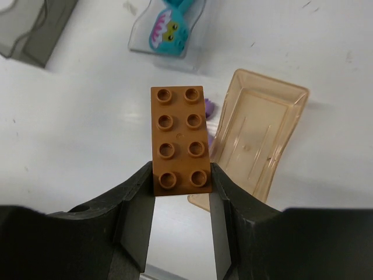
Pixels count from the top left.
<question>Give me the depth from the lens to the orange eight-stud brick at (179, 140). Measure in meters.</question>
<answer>About 0.129 m</answer>
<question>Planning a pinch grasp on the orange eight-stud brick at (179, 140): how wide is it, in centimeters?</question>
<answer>About 3.1 cm</answer>
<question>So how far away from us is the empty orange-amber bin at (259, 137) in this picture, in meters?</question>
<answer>About 0.300 m</answer>
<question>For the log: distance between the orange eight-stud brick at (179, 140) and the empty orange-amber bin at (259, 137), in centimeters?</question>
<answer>About 19.6 cm</answer>
